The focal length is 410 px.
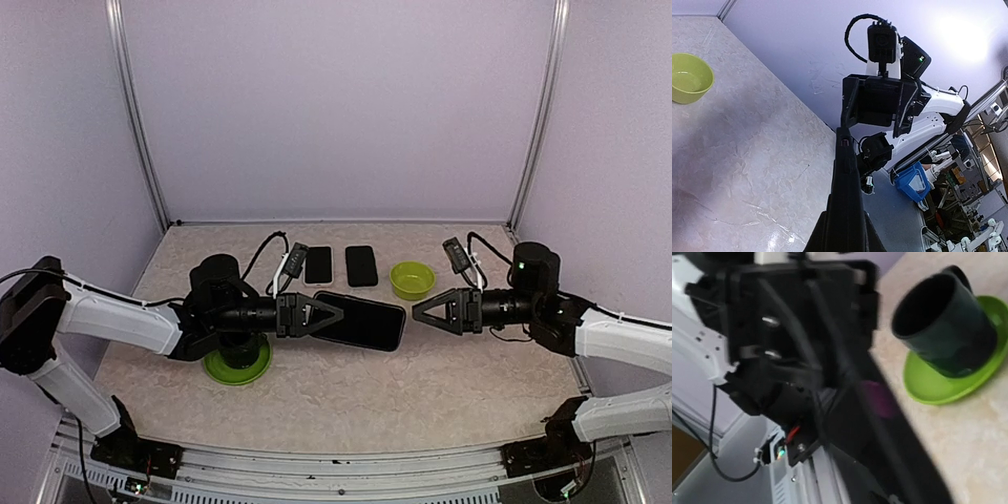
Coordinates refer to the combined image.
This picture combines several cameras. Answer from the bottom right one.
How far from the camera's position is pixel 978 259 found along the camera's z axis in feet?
1.833

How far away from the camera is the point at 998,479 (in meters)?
0.338

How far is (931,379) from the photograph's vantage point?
1.558 ft

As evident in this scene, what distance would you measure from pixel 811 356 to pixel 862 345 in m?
0.041

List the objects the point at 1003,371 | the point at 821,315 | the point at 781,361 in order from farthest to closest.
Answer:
1. the point at 1003,371
2. the point at 781,361
3. the point at 821,315

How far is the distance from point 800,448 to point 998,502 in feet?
1.089

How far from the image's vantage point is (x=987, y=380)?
0.414 meters

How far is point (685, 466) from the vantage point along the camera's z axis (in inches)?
41.68

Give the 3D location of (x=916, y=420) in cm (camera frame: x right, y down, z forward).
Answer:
(8.7, 4.9, 46.5)

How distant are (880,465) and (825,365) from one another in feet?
0.245

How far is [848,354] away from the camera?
0.509 ft

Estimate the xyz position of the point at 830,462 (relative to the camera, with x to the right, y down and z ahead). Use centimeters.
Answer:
(-1.3, 11.2, 54.6)

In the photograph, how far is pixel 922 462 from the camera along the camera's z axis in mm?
115

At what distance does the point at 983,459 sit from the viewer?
362mm

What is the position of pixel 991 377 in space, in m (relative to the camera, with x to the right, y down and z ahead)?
(0.156, 0.000, 0.413)

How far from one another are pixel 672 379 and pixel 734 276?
26.50 inches

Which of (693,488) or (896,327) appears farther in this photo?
(693,488)

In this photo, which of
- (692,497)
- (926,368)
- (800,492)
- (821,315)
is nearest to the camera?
(821,315)

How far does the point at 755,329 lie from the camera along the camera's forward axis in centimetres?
25.3

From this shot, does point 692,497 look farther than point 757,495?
Yes

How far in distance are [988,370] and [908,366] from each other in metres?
0.119

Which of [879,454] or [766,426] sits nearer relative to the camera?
[879,454]

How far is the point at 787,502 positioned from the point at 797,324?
40.7cm
